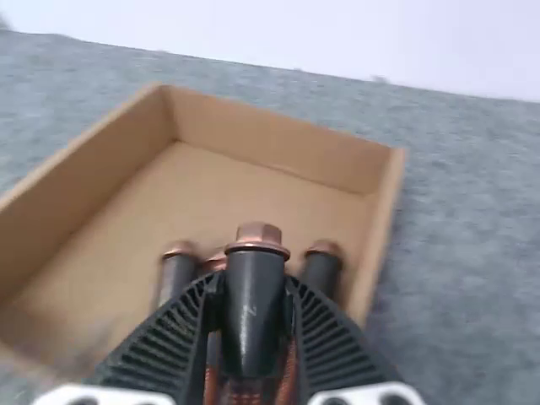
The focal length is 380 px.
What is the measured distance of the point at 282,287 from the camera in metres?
0.116

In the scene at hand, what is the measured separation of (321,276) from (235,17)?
25.2 cm

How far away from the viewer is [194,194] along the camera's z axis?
0.226 metres

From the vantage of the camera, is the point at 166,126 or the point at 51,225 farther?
the point at 166,126

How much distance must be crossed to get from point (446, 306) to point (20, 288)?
0.202m

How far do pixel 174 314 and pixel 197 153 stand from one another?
16.6cm

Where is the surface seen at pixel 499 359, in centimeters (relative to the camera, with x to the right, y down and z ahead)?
(9.8, 6.9, 16.9)

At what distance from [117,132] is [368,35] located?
0.216 meters

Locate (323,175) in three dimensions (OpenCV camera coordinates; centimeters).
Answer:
(2.7, -1.7, 23.0)

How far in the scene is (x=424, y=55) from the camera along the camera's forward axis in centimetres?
31.4

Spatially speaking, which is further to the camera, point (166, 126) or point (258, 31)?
point (258, 31)

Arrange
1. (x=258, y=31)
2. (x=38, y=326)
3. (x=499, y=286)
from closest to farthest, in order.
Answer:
(x=38, y=326)
(x=499, y=286)
(x=258, y=31)

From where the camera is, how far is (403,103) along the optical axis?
308mm

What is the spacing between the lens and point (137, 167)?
232 mm

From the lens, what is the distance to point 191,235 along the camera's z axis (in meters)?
0.206

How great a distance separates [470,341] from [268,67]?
267 millimetres

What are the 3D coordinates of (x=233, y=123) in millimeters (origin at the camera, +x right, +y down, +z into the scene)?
(-28, -49, 232)

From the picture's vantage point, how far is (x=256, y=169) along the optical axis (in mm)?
243

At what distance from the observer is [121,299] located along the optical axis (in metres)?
0.179

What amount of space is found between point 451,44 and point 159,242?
0.880ft

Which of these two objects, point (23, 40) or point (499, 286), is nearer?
point (499, 286)

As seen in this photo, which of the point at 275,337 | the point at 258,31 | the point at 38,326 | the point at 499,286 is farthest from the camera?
the point at 258,31

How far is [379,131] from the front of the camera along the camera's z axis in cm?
28.2
